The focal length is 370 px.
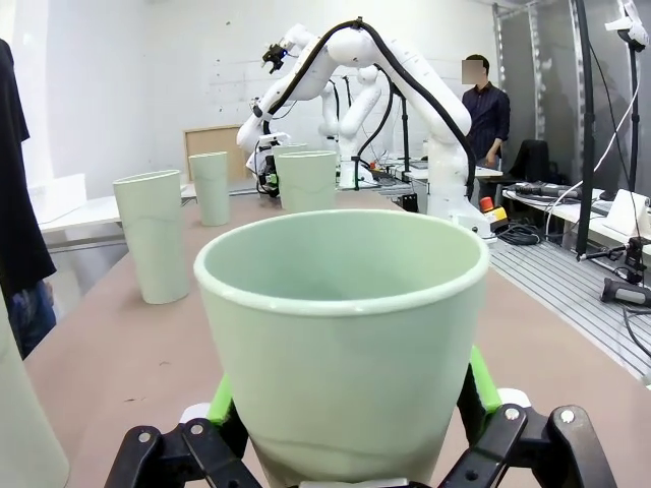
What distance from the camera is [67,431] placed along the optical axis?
21.5cm

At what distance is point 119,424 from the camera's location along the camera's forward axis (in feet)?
0.764

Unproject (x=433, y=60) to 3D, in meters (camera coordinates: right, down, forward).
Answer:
(1.132, -2.033, 3.458)

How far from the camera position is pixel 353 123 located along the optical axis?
2.078 metres

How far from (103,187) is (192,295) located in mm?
2195

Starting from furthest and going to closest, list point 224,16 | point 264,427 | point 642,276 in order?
1. point 224,16
2. point 642,276
3. point 264,427

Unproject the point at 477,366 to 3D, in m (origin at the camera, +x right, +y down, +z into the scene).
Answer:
(0.051, 0.039, 0.114)

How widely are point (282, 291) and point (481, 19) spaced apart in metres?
4.520

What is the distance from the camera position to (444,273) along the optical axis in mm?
111

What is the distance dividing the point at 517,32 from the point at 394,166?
2.342m

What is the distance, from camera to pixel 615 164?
2.355m

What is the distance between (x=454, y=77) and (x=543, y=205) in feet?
10.420

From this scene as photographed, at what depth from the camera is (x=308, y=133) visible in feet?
11.362

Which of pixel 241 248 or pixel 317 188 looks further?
pixel 317 188

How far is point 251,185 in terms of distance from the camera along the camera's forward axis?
2.112 m

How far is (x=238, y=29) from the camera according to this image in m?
3.150

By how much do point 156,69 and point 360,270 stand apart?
3814 millimetres

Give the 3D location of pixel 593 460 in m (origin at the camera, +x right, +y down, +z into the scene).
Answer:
(0.065, 0.051, 0.062)

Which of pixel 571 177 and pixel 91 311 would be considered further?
pixel 571 177

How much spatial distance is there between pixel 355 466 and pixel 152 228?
38.8cm

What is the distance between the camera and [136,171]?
109.93 inches

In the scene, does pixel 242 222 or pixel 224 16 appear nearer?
pixel 242 222

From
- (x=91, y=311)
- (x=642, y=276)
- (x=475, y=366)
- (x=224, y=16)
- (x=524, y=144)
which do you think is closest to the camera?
(x=475, y=366)
